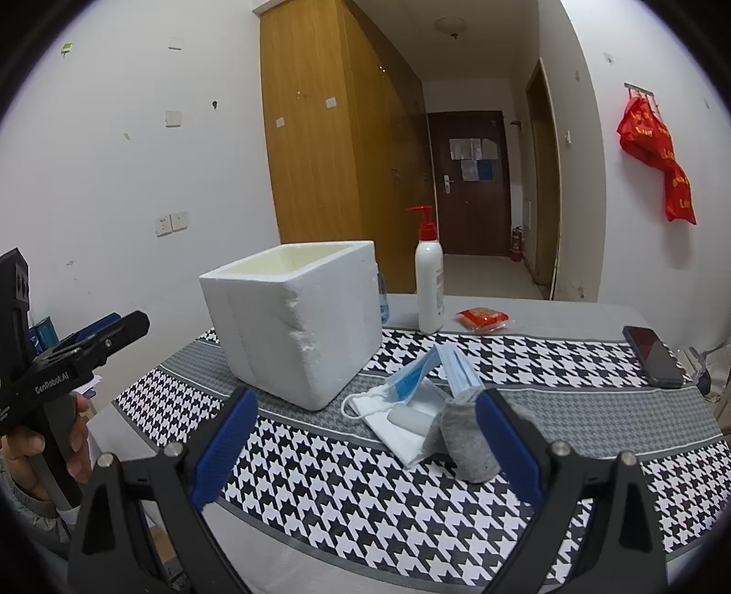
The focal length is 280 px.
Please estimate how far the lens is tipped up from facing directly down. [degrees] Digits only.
69
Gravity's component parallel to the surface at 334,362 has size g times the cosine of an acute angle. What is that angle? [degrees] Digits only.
1
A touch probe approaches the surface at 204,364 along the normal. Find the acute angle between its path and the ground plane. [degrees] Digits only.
90
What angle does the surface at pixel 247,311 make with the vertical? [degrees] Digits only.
1
